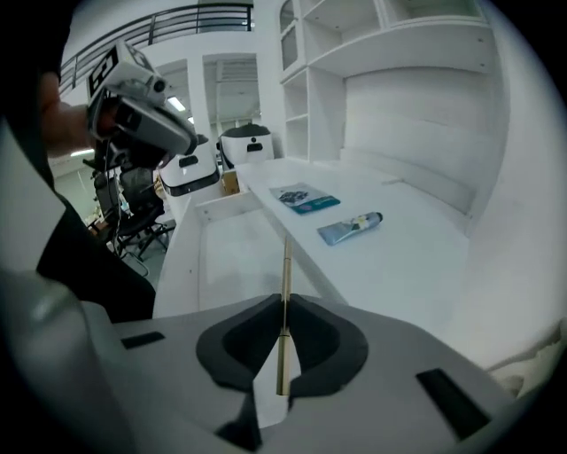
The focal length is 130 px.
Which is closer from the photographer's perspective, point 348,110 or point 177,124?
point 177,124

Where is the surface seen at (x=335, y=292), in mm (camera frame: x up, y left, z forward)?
(-69, -55, 132)

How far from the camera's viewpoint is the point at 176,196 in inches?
39.53

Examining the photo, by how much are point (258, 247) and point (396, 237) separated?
0.32m

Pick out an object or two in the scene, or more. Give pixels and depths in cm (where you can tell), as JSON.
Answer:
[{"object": "open white drawer", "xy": [221, 257], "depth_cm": 34.0}, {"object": "thin gold-coloured makeup pencil", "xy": [285, 293]}, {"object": "white table", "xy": [390, 257], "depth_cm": 15.5}]

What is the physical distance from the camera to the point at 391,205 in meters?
0.28

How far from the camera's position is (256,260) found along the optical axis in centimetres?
32.9

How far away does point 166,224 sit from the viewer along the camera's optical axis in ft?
4.74

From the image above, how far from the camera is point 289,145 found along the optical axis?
82.5cm

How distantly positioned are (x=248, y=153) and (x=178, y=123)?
52.45 inches

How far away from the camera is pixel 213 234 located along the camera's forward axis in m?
0.42

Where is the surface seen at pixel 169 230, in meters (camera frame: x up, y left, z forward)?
(-0.033, 1.491, 1.423)

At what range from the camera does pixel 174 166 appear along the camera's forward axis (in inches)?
34.96

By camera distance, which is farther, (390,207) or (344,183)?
(344,183)

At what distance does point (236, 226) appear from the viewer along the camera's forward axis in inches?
17.80

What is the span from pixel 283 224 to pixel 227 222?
32.7 cm

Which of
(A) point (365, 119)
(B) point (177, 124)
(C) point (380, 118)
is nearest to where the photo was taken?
(B) point (177, 124)

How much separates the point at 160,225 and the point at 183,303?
1939 millimetres
